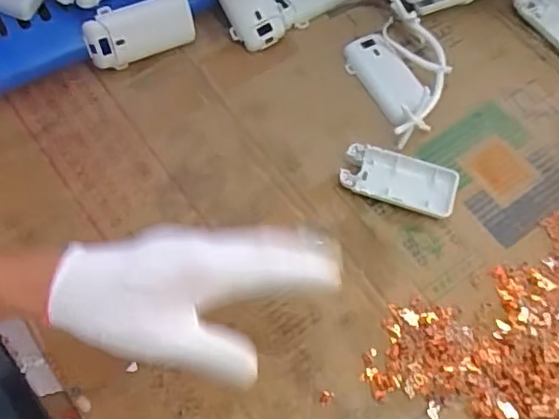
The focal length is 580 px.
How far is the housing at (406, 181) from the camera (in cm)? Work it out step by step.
Opposite edges: (340, 168), (454, 202)
Real size ~ 10.1 cm
Apparent size = sqrt((454 - 340)**2 + (202 - 168)**2) = 119 px
Distance from the camera = focal length * real size / apparent size = 580 * 10.1 / 119 = 49.2 cm
